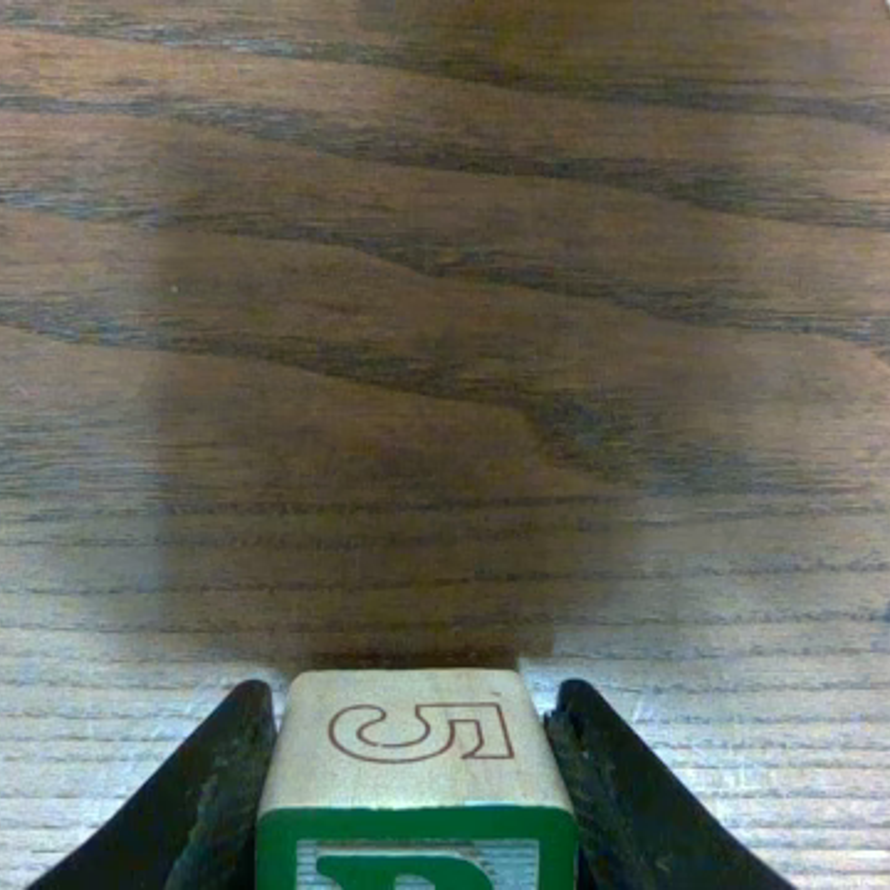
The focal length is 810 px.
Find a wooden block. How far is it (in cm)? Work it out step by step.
Location: (414, 792)
Edge pixels: (268, 779), (559, 779)
Size in pixels = 559 - 268 = 291 px
Real size ~ 2.8 cm
Distance = focal length * real size / size in pixels = 810 * 2.8 / 291 = 7.8 cm
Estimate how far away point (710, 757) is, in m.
0.109
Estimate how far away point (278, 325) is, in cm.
9.8
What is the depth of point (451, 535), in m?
0.103
